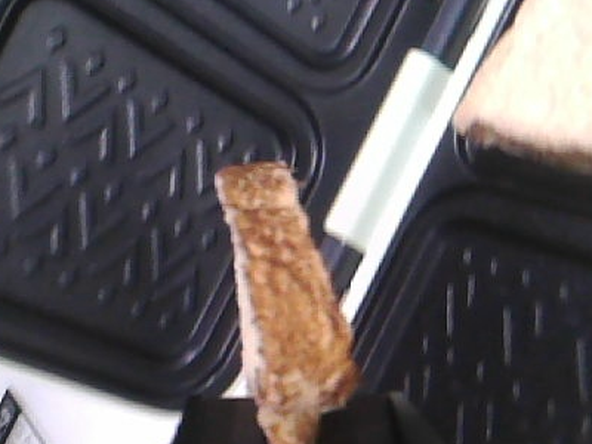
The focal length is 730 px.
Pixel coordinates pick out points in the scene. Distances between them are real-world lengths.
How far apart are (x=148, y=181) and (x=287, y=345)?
0.14 meters

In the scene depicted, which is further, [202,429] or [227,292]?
[227,292]

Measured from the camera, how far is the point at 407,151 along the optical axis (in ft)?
0.90

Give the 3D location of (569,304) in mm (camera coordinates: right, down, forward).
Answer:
(80, 24, 215)

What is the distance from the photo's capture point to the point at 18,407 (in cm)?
54.3

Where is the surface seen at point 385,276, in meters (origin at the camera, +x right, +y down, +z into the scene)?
(0.033, 0.020, 0.267)

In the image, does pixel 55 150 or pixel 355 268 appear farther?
pixel 355 268

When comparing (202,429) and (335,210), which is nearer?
(202,429)

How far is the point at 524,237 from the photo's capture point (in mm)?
232

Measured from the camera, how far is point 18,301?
0.23 m

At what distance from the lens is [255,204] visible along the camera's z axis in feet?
0.41

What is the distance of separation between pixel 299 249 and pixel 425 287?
0.468 feet

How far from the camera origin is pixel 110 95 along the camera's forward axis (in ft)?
0.75

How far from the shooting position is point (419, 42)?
27.3cm

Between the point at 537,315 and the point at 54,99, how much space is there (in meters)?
0.16

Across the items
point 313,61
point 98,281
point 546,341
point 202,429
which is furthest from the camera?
point 313,61

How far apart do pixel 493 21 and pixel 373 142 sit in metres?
0.06

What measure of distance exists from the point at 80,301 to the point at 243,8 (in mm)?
110

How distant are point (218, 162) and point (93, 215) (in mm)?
45

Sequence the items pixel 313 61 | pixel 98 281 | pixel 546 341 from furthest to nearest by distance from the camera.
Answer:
pixel 313 61 > pixel 98 281 > pixel 546 341

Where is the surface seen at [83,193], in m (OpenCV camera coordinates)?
(-0.067, -0.009, 0.230)

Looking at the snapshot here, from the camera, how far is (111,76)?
0.23m

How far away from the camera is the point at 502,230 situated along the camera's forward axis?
0.785ft
